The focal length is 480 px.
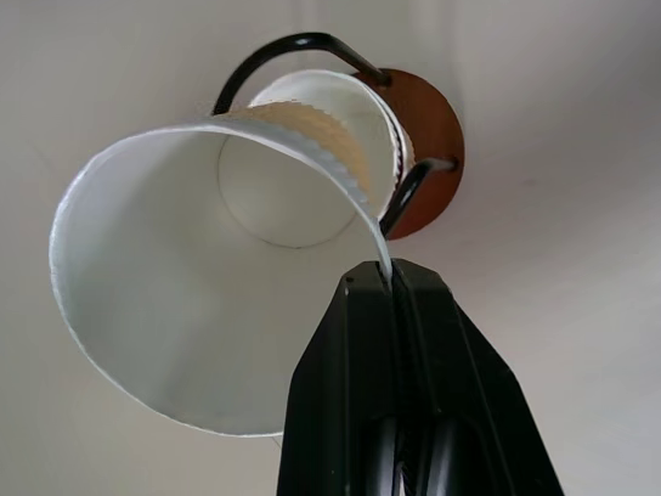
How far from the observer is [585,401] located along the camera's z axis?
291mm

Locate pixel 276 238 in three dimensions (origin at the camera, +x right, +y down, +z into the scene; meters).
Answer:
(-0.020, -0.003, 0.175)

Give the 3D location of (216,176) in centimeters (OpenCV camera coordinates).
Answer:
(-3.8, -2.4, 16.2)

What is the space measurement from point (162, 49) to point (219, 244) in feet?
0.750

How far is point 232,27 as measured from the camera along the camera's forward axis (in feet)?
1.010

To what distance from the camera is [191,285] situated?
140 mm

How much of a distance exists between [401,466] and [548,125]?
0.813 ft

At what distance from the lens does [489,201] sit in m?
0.284

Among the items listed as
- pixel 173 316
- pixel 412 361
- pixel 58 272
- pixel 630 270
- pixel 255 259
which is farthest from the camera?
pixel 630 270

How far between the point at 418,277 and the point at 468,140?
0.221 metres

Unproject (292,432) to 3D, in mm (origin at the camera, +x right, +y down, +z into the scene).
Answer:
(-5, 24, 61)

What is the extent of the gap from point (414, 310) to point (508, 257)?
23.6 cm

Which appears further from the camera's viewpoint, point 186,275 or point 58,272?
point 186,275

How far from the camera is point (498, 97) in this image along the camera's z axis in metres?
0.270

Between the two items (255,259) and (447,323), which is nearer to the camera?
(447,323)

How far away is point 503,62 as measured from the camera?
266 mm

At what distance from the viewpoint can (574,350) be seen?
0.941 ft

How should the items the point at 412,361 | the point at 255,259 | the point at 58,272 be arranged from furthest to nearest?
the point at 255,259
the point at 58,272
the point at 412,361

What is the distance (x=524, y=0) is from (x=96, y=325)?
266mm

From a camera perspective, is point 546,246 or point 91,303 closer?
point 91,303

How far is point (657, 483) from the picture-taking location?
0.288 metres

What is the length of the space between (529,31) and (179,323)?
243 millimetres

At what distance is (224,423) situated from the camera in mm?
108
